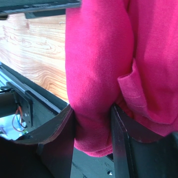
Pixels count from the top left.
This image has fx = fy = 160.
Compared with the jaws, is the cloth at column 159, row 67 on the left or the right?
Should be right.

